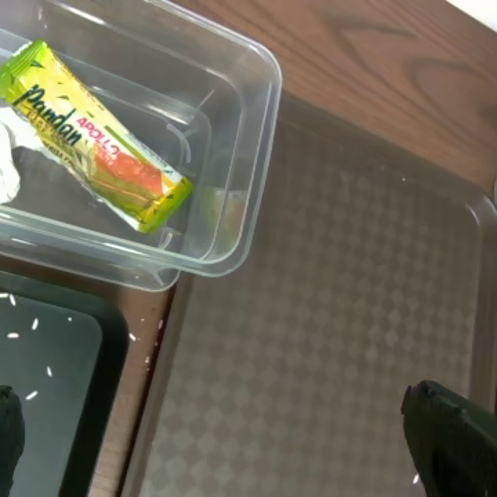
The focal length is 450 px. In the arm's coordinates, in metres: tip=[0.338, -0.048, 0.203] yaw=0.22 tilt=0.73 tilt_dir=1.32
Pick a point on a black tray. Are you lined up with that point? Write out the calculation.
Black tray: pixel (79, 345)
Spot straight below the gripper: (84, 355)
Offset right in the image ≈ -0.004 m
Offset up in the image ≈ 0.006 m
Image right, in the arm's axes = (cos(yaw), sin(yaw)) = (cos(0.22), sin(0.22)) = (0.976, 0.218)
Image up, in the arm's axes = (-sin(yaw), cos(yaw)) = (-0.218, 0.976)
Move = offset right * image right + offset up * image up = -0.004 * (0.976, 0.218) + 0.006 * (-0.218, 0.976) = (-0.005, 0.005) m
Goal = tip + move = (0.338, -0.048) + (-0.005, 0.005) = (0.333, -0.043) m
Length of the move = sqrt((-0.005)^2 + 0.005^2) = 0.007 m
Lined up (within 0.02 m)? 0.007 < 0.02, so yes
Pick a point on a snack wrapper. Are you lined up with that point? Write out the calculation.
Snack wrapper: pixel (119, 170)
Spot straight below the gripper: (84, 355)
Offset right in the image ≈ 0.013 m
Offset up in the image ≈ 0.120 m
Image right, in the arm's axes = (cos(yaw), sin(yaw)) = (cos(0.22), sin(0.22)) = (0.976, 0.218)
Image up, in the arm's axes = (-sin(yaw), cos(yaw)) = (-0.218, 0.976)
Move = offset right * image right + offset up * image up = 0.013 * (0.976, 0.218) + 0.120 * (-0.218, 0.976) = (-0.013, 0.120) m
Goal = tip + move = (0.338, -0.048) + (-0.013, 0.120) = (0.325, 0.072) m
Length of the move = sqrt((-0.013)^2 + 0.120^2) = 0.121 m
Lined up (within 0.02 m)? 0.121 >= 0.02, so no
